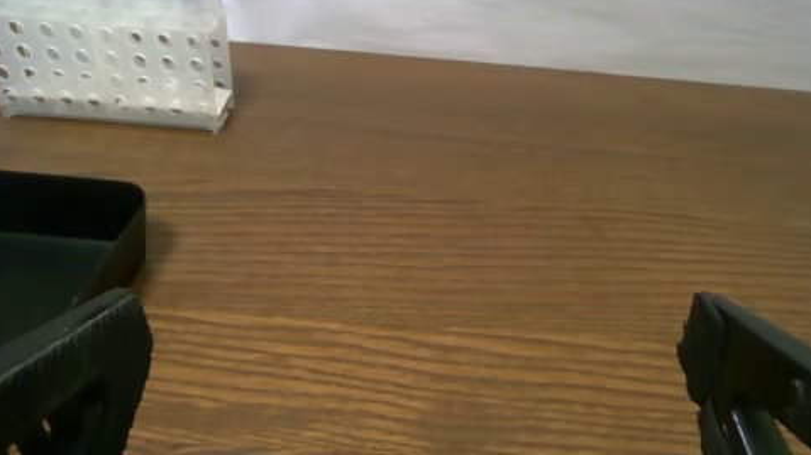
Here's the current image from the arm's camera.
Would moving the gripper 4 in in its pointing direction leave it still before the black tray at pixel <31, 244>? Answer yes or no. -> Yes
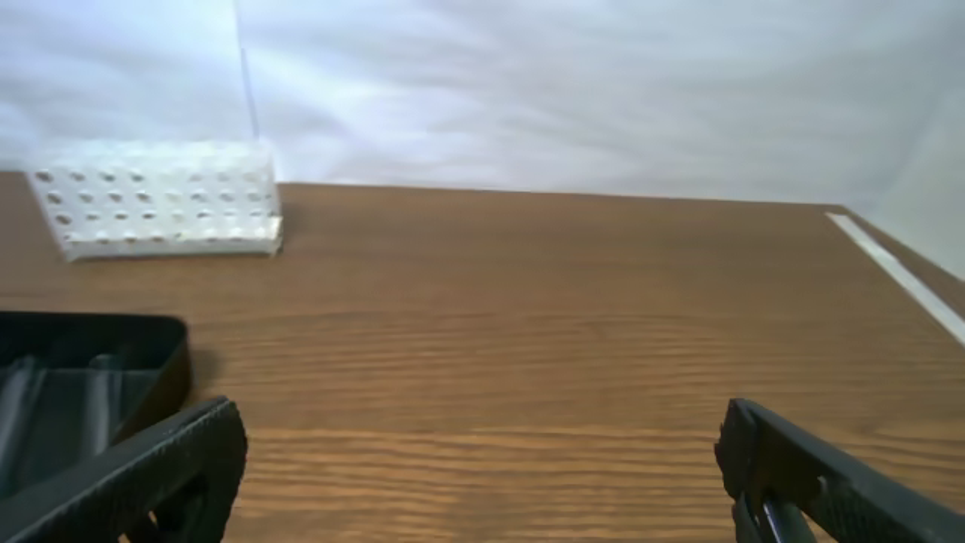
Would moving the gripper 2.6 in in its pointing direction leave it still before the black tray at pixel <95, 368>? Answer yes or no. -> Yes
